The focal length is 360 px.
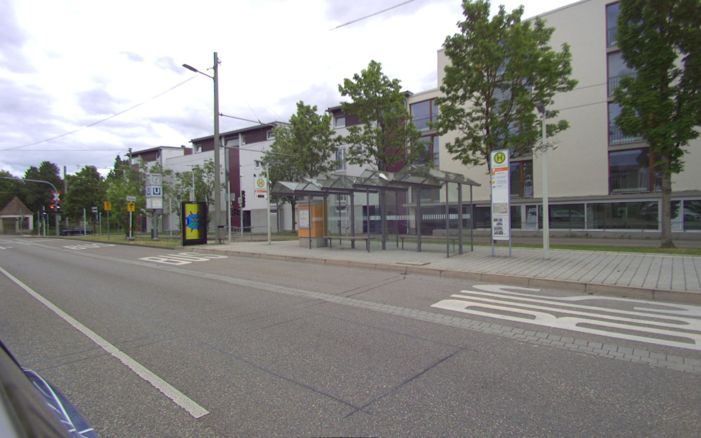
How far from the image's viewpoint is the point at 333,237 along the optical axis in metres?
14.6

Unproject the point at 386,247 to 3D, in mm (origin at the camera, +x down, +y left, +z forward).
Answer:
(1102, -1584, 13811)

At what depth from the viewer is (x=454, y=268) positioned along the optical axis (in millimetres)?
9040

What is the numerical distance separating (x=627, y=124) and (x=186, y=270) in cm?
1724

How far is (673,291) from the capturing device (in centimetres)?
609

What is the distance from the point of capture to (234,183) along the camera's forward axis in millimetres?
40401

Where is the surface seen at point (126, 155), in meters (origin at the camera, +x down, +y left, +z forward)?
(-8.57, 31.15, 51.81)

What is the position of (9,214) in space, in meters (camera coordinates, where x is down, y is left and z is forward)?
(-0.51, 55.34, 60.07)

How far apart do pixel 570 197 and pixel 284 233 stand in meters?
23.4

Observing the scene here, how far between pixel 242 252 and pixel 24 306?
8.22 meters

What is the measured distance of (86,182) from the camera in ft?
177

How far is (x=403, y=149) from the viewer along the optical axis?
957 inches

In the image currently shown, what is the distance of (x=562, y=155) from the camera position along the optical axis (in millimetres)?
22020

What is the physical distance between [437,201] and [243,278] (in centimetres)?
2053

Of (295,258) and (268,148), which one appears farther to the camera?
(268,148)

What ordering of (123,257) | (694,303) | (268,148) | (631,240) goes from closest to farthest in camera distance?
(694,303) < (123,257) < (631,240) < (268,148)

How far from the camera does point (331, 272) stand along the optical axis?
33.1 feet

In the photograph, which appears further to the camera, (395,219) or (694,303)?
(395,219)

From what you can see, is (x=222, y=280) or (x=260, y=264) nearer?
(x=222, y=280)

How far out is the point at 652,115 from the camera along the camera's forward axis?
15207mm

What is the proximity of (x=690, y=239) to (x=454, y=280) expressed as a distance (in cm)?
1652

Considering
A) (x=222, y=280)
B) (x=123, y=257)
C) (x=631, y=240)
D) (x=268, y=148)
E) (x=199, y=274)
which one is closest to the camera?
(x=222, y=280)

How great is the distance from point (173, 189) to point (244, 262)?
3943cm
